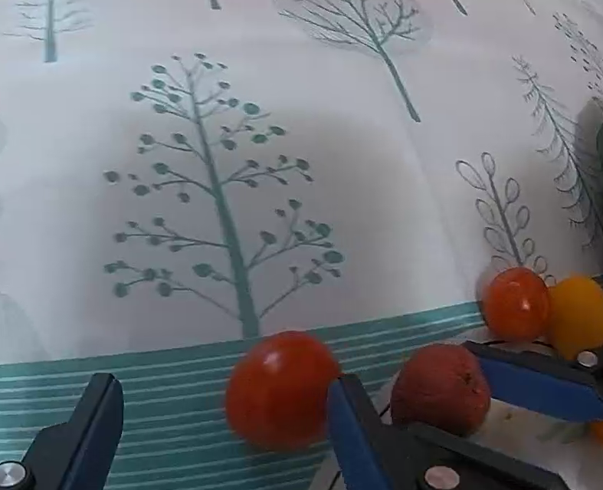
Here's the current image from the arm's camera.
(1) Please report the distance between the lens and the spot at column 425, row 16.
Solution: approx. 25.8 cm
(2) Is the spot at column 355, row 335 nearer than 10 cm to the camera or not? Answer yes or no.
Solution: no
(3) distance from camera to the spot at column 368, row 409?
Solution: approx. 10.1 cm
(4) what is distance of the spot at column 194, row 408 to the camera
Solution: approx. 13.9 cm
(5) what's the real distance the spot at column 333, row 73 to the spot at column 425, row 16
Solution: approx. 9.6 cm
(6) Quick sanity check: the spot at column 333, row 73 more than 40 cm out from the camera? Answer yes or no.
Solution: no
